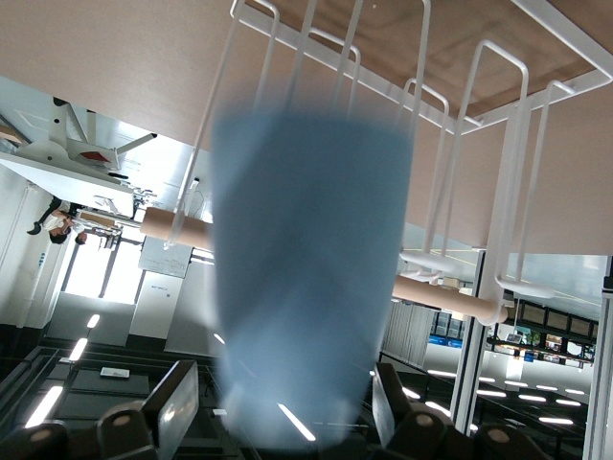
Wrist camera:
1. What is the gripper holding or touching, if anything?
The gripper seems to be holding a light-blue cup between its fingers.
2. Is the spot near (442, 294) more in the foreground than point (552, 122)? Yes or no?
Yes
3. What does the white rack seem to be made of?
It seems to be made of white-coated metal wire.
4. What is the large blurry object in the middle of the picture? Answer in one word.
Cup
